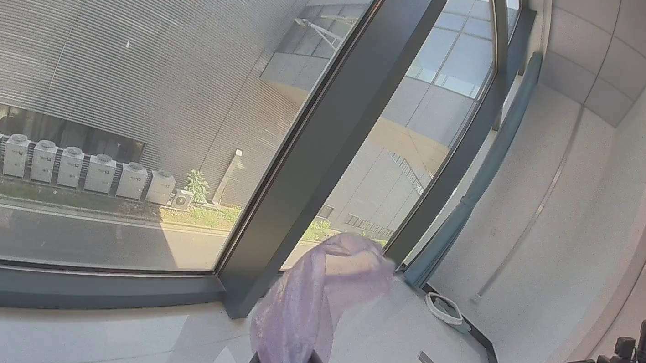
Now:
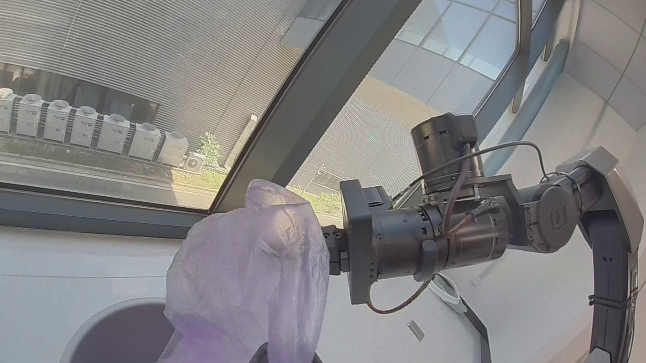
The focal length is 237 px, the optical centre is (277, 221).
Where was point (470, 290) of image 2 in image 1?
[471, 308]
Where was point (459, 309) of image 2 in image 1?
[463, 329]
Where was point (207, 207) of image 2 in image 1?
[211, 261]
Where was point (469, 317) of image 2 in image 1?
[474, 334]
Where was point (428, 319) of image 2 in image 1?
[433, 343]
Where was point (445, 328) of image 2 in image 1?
[452, 351]
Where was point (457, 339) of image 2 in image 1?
[466, 360]
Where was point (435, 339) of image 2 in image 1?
out of view
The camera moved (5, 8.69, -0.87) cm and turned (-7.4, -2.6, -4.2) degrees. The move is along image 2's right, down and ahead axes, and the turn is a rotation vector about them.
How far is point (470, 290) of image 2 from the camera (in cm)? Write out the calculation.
In image 1: (471, 308)
Lens distortion: too large to triangulate
Depth by eye ≈ 198.7 cm
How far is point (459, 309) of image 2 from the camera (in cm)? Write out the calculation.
In image 1: (463, 329)
Lens distortion: too large to triangulate
Depth by eye ≈ 178.2 cm
